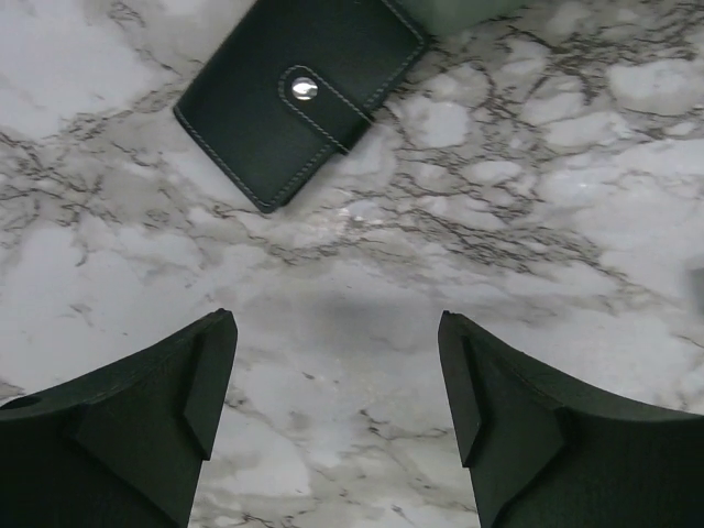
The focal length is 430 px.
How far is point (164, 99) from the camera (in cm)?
22.3
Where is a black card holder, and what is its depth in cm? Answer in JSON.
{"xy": [287, 96], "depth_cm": 18.9}
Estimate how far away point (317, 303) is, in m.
0.22
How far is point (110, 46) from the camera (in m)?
0.23
